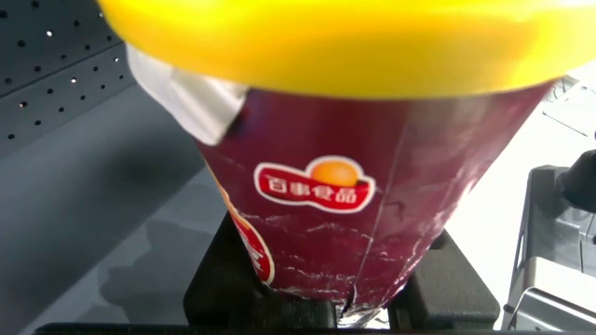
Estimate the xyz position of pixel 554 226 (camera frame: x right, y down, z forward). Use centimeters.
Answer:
(39.0, 8.6, 46.4)

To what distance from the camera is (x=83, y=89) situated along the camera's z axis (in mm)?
292

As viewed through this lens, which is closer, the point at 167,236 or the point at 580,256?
the point at 167,236

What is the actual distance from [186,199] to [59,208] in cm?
9.6

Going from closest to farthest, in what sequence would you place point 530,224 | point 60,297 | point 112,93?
point 60,297
point 112,93
point 530,224

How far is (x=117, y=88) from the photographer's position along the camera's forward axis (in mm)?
329

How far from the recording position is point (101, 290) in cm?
21.5

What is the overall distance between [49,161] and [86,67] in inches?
3.62

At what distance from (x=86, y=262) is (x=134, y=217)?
4.7 cm

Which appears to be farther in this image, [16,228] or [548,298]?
[548,298]

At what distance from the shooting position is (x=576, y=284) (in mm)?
401

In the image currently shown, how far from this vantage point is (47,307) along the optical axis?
20.1 centimetres

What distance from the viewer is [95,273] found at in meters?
0.221

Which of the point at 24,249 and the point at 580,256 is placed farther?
the point at 580,256

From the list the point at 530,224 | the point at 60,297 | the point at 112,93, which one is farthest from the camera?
the point at 530,224

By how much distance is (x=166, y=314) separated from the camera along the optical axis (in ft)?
0.708

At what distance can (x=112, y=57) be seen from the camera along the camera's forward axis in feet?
0.999

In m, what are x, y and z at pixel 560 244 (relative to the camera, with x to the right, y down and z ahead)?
(0.382, 0.108, 0.444)

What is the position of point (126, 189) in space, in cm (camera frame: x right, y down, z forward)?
(-15.0, 1.7, 26.9)

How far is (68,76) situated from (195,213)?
167 mm

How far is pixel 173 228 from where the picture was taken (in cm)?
25.7

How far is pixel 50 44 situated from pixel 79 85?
1.75 inches

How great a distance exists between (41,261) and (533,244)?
56.7cm
